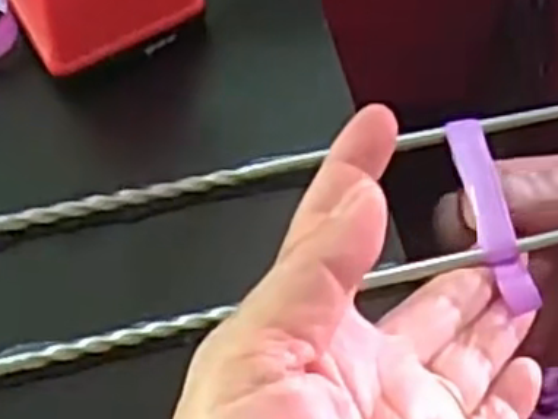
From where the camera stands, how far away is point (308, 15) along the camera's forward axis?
36.3 centimetres

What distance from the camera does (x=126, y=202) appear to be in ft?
1.048

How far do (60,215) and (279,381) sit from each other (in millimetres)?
138

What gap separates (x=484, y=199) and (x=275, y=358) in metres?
0.126

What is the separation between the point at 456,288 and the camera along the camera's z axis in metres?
0.291

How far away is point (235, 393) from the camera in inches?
8.08

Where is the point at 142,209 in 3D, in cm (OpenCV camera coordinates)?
(-4.4, 0.0, 31.9)

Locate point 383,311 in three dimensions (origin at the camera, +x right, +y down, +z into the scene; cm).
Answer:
(2.9, 2.9, 27.5)

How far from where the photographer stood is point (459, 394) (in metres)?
0.264

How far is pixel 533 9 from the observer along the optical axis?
0.693 metres

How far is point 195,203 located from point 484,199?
9.3 centimetres

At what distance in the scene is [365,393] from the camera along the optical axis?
24.1 cm

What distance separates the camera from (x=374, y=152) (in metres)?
0.281

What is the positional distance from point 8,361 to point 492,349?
144 mm

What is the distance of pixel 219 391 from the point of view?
20.8cm

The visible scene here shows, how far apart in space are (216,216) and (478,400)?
10.3 centimetres

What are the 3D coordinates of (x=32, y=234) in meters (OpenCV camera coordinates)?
(-0.080, 0.008, 0.319)

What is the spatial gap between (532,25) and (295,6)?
0.376 meters
